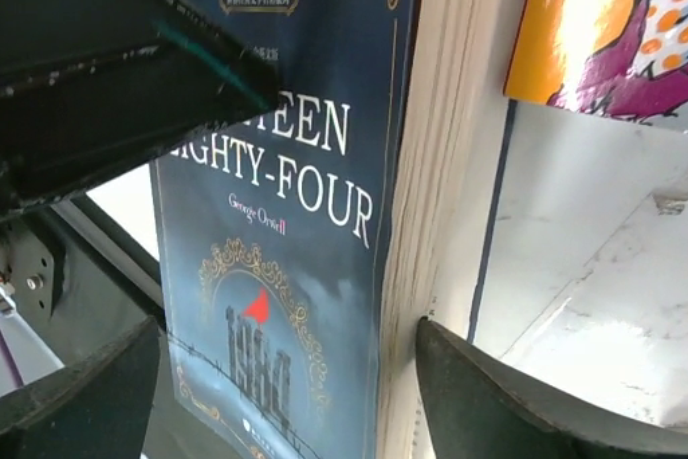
[request] If a tool sits on the left side of the orange-edged book at 621,32 in the camera's view and pushes it sideways, will the orange-edged book at 621,32 move away from the gripper?
[reply] Yes
[request] If the orange-edged book at 621,32 is the target, is a rightward correction in the camera view the wrong move?
[reply] No
